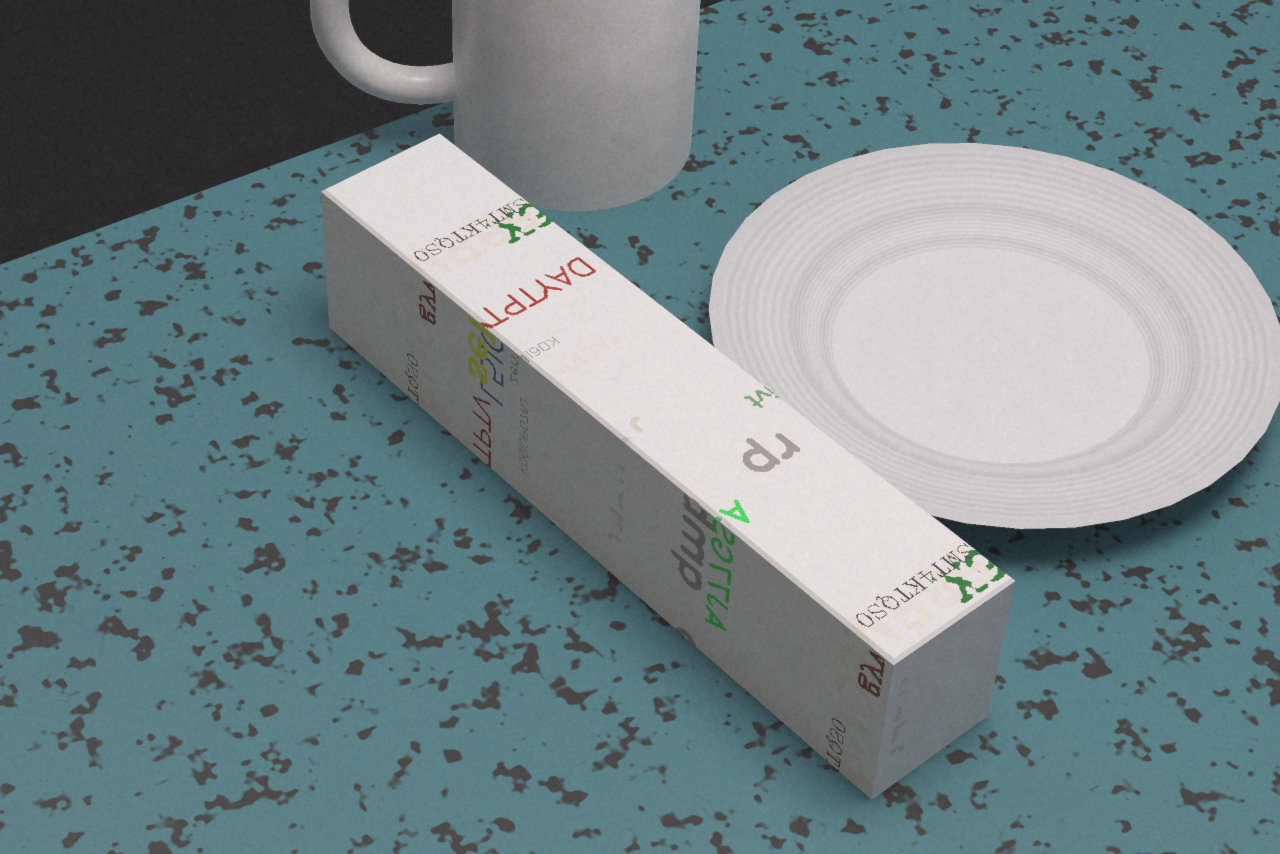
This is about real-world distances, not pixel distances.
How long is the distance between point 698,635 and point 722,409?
51 mm

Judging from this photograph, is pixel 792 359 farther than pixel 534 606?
Yes

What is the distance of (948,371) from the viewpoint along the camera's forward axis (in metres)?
0.64

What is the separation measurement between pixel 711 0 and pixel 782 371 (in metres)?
1.41

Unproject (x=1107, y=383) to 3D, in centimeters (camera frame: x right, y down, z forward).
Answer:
(11.5, -1.1, 64.2)

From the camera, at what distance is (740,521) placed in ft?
1.79

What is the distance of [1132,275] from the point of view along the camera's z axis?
2.185 feet

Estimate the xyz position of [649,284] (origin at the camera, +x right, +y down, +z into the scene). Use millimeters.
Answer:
(2, -37, 669)

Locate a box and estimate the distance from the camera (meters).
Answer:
(668, 463), 0.558 meters

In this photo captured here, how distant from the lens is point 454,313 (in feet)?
1.96

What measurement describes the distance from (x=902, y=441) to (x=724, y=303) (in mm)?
58

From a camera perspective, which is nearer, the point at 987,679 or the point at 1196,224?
the point at 987,679

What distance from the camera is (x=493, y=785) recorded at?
551 millimetres

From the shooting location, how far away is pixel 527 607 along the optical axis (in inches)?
23.13

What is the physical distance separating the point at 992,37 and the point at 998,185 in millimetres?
84

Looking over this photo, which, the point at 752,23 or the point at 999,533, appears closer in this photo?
the point at 999,533

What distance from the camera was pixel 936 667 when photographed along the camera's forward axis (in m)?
0.54

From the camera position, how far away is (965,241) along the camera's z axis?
67.8 cm
